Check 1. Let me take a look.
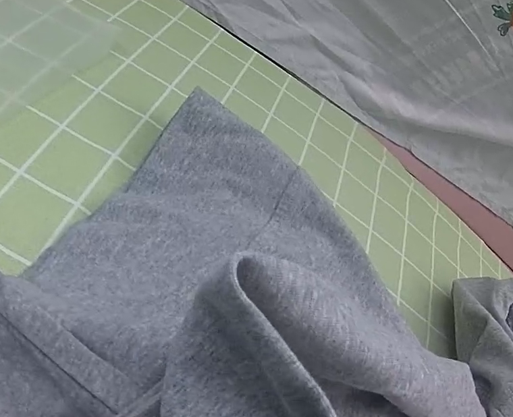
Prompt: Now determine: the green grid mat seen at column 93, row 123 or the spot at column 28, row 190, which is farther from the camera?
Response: the green grid mat seen at column 93, row 123

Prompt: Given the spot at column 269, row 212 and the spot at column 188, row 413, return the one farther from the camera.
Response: the spot at column 269, row 212

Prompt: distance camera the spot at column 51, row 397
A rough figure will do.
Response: 0.19 meters

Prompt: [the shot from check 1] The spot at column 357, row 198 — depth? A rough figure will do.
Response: 0.42 meters

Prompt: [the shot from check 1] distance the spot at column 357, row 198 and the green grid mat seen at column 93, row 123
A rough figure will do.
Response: 0.22 meters

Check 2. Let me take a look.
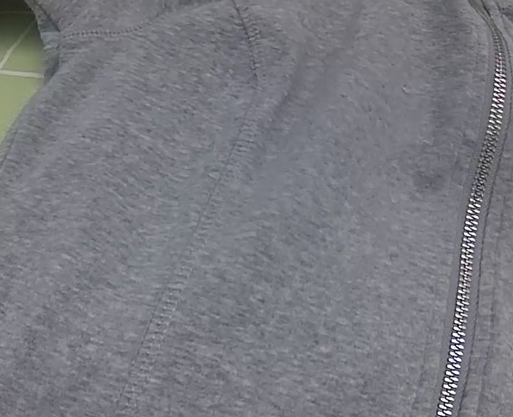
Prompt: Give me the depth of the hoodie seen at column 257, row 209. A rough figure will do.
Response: 0.17 meters

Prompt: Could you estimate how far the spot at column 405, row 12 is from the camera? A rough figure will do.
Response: 0.22 meters

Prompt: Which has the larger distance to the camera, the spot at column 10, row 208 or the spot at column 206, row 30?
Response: the spot at column 206, row 30

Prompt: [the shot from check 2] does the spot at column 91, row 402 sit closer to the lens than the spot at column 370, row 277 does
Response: yes

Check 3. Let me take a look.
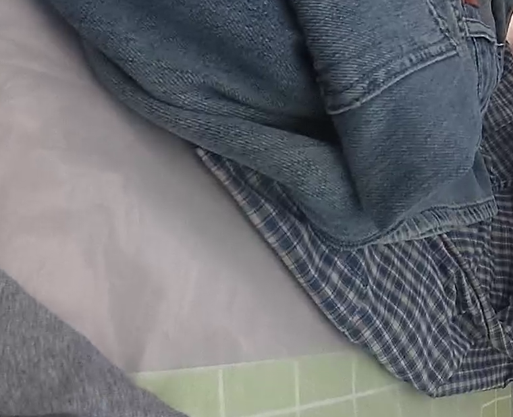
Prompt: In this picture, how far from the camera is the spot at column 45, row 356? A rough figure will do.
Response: 0.14 meters

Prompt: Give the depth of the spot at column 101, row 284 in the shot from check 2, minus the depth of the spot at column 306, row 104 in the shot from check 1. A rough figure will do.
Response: -0.31 meters

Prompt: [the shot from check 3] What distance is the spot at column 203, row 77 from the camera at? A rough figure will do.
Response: 0.19 meters

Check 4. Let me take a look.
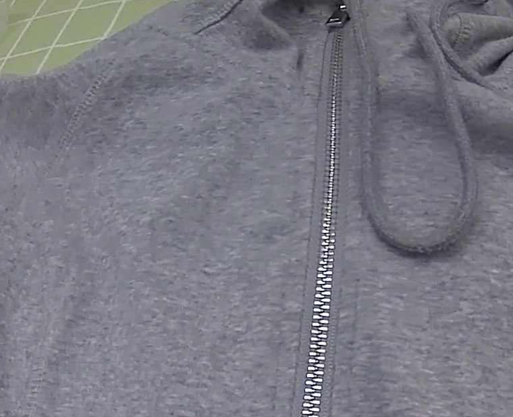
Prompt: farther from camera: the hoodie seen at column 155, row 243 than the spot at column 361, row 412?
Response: yes

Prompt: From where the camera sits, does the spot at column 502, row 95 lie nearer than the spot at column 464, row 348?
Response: no

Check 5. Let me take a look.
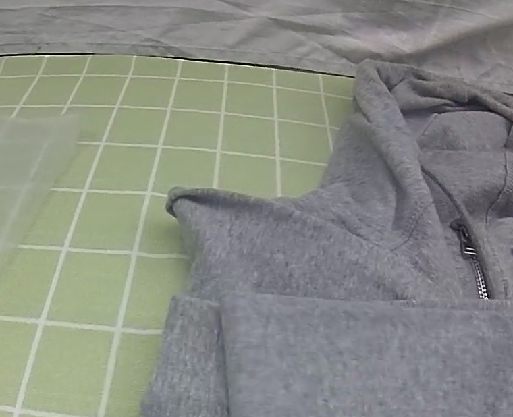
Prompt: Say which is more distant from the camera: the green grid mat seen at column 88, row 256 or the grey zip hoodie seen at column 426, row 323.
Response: the green grid mat

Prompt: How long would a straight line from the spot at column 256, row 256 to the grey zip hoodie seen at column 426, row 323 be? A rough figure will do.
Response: 0.08 meters

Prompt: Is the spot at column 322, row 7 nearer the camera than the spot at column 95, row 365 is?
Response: no

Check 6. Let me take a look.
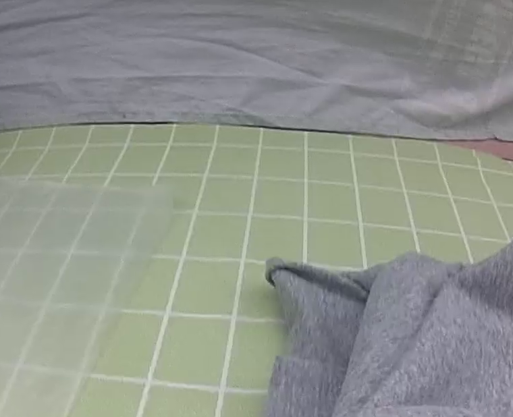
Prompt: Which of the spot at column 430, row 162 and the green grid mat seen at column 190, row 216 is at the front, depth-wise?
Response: the green grid mat seen at column 190, row 216

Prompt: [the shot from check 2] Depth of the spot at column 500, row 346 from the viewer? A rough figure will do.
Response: 0.16 meters

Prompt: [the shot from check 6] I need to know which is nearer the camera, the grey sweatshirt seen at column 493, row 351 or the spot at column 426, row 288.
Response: the grey sweatshirt seen at column 493, row 351

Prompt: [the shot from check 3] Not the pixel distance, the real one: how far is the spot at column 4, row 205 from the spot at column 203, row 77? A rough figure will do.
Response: 0.09 meters

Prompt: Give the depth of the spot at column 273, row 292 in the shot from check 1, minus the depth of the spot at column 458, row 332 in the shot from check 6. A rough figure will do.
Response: -0.03 meters

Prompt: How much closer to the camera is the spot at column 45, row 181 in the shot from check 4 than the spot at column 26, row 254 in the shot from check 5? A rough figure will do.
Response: 0.04 meters

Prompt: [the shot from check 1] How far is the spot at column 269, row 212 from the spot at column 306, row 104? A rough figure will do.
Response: 0.20 meters

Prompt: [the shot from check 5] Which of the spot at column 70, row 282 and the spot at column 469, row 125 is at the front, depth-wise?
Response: the spot at column 70, row 282

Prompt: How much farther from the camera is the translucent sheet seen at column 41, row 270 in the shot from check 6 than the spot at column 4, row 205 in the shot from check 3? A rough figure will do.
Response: 0.15 meters

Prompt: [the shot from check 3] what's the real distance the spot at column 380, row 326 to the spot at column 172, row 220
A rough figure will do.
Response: 0.13 meters

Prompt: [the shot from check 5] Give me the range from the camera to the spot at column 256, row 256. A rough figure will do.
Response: 0.23 meters

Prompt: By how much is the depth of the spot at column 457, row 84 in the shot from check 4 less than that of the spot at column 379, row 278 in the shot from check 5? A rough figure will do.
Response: 0.04 meters

